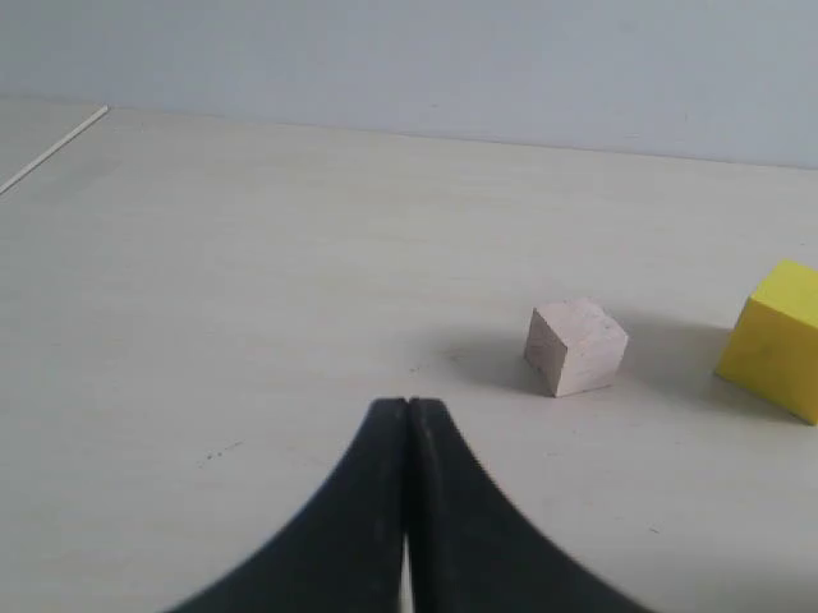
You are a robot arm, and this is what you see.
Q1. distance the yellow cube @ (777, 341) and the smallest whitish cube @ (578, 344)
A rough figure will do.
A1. 11 cm.

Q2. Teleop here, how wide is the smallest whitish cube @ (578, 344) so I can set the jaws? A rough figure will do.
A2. 6 cm.

